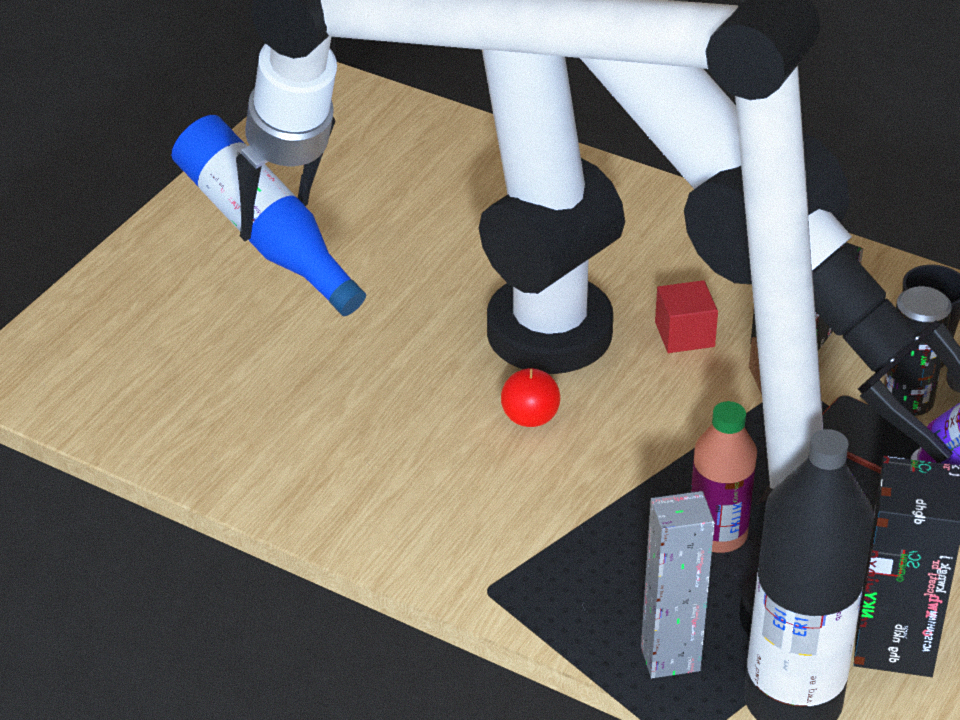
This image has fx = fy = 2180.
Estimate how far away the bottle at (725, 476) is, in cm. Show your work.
Real span ≈ 5.5 cm
Edges: (693, 473), (753, 479)
Apparent span = √((753 − 693)² + (479 − 473)²) = 60 px
Depth = focal length × real span / apparent span = 2180 × 5.5 / 60 = 199.8 cm
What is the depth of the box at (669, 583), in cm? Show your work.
Real span ≈ 5.4 cm
Edges: (645, 582), (707, 586)
Apparent span = √((707 − 645)² + (586 − 582)²) = 62 px
Depth = focal length × real span / apparent span = 2180 × 5.4 / 62 = 189.9 cm
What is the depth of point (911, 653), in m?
1.933
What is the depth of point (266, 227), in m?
1.991
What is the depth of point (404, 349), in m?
2.290
